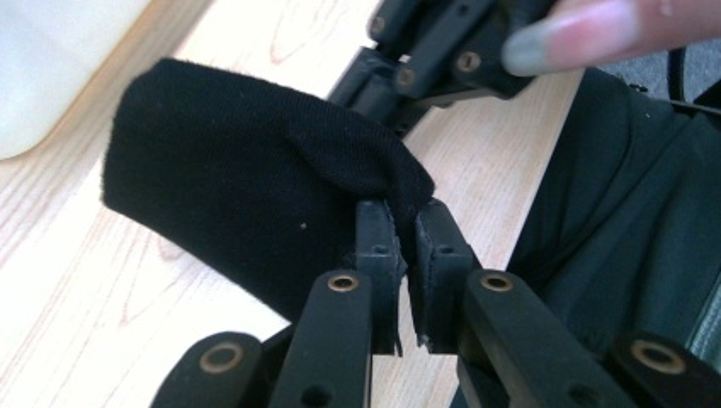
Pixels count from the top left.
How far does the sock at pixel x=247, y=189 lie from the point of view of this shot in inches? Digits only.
3.4
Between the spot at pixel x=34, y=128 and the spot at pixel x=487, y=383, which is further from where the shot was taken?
spot at pixel x=34, y=128
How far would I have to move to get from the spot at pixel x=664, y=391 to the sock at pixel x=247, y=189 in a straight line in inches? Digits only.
3.2
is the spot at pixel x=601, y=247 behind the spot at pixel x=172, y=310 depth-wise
Yes.
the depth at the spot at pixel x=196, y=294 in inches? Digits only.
5.8
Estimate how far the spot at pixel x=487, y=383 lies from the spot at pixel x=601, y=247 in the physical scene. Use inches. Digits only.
8.3
